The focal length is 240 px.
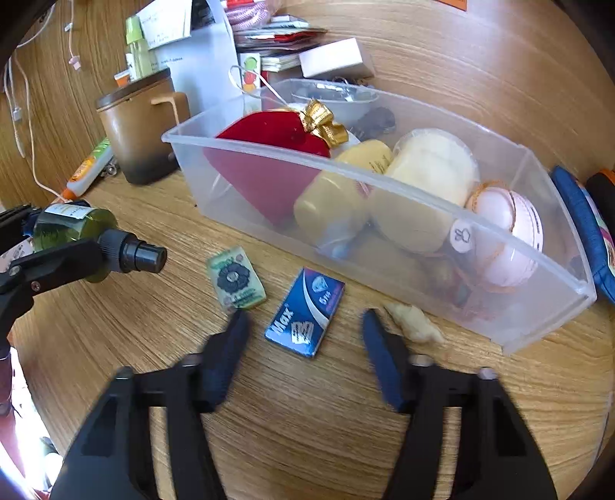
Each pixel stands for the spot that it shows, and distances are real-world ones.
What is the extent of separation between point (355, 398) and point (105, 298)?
0.180 metres

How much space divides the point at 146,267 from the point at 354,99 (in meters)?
0.220

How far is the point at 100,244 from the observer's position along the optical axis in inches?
3.24

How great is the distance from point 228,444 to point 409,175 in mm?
165

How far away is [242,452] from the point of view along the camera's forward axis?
0.266 feet

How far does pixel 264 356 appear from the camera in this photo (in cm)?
11.3

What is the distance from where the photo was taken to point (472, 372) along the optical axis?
0.325ft

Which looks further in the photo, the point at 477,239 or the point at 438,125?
the point at 438,125

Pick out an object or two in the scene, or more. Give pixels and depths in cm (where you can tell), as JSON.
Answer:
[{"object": "clear bin", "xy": [384, 246]}, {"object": "blue Max box", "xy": [305, 312], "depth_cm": 12.0}]

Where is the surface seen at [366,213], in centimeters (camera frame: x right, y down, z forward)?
(2.5, -1.7, 9.2)

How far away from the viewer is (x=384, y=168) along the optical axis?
155mm

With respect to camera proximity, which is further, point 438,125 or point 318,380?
point 438,125

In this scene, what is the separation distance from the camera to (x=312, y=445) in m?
0.085

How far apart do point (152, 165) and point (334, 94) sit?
0.198 m

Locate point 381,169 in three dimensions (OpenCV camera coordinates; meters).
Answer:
(0.054, -0.061, 0.154)

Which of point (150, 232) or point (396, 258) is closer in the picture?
point (396, 258)

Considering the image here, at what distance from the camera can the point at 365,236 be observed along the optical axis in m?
0.104

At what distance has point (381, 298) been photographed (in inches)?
5.22
